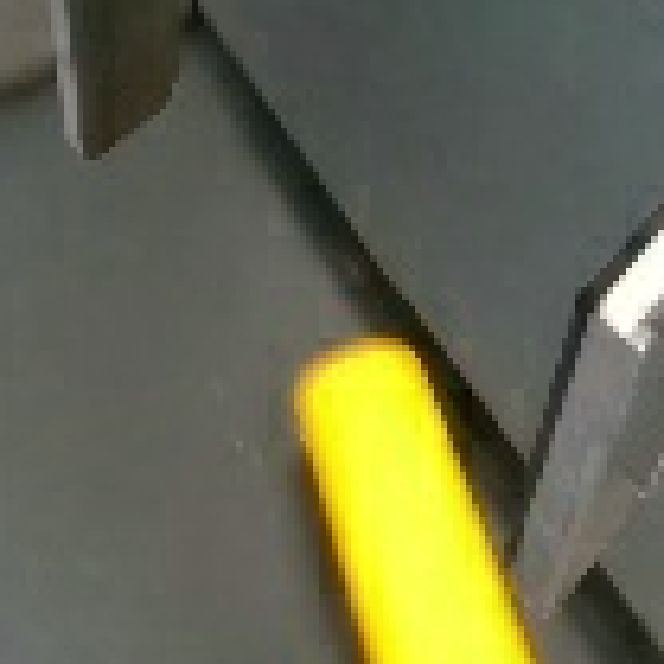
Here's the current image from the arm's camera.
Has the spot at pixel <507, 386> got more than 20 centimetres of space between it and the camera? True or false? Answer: true
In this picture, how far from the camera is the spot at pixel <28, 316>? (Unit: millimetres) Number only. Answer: 280
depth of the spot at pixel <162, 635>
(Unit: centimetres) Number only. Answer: 23.1
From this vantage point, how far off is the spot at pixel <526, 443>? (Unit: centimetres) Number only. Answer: 25.7
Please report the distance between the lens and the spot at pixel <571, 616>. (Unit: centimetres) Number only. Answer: 24.8
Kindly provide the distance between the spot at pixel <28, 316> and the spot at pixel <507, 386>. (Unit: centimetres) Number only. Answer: 13.2
